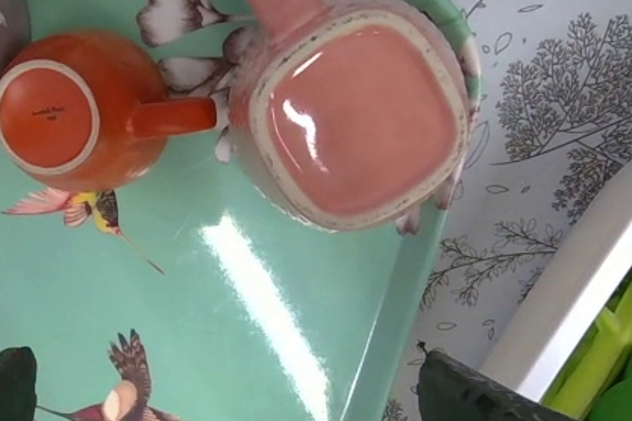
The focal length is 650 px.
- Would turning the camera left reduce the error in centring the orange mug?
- Yes
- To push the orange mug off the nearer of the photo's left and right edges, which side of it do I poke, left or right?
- Right
